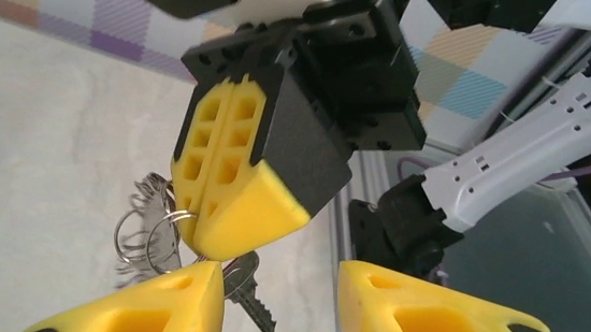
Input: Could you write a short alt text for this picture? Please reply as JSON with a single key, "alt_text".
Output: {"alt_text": "A black and yellow robot gripper by a metal key and rings over a pale surface, with a white and black robot arm at the right."}
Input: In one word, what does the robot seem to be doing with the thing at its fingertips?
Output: Gripping
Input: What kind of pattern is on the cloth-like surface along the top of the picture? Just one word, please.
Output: Checkered
Input: Find: distance between gripper tips and the small silver key near x=249, y=298. [m] Return JSON.
Output: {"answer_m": 0.082}
